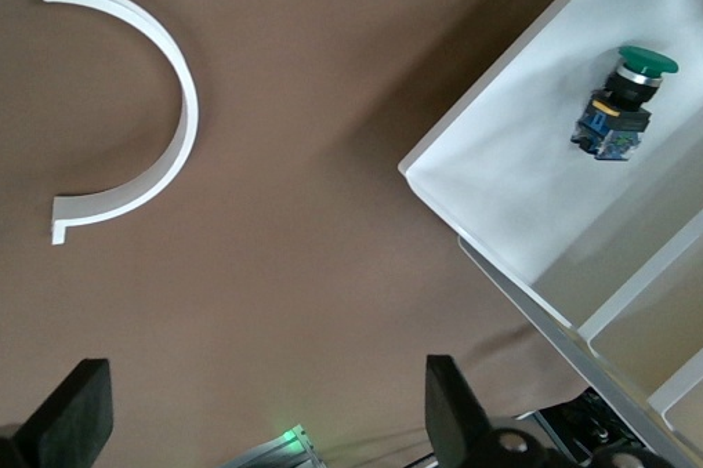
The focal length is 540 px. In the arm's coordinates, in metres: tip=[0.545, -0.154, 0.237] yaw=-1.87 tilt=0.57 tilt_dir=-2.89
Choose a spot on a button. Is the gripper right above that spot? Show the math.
Button: at (626, 102)
Going straight down, the gripper lands at: (171, 74)
Offset right in the picture ≈ 0.304 m
Offset up in the picture ≈ -0.029 m
Picture right, in the arm's axes = (cos(yaw), sin(yaw)) = (cos(-1.87), sin(-1.87)) = (-0.295, -0.956)
Picture up, in the arm's axes = (-sin(yaw), cos(yaw)) = (0.956, -0.295)
Move = offset right × picture right + offset up × picture up = 0.304 × (-0.295, -0.956) + (-0.029) × (0.956, -0.295) = (-0.117, -0.282) m
Target = tip + move = (0.545, -0.154) + (-0.117, -0.282) = (0.428, -0.436) m
Length of the move = √((-0.117)² + (-0.282)²) = 0.305 m
Lined up (within 0.02 m)? 0.305 ≥ 0.02, so no
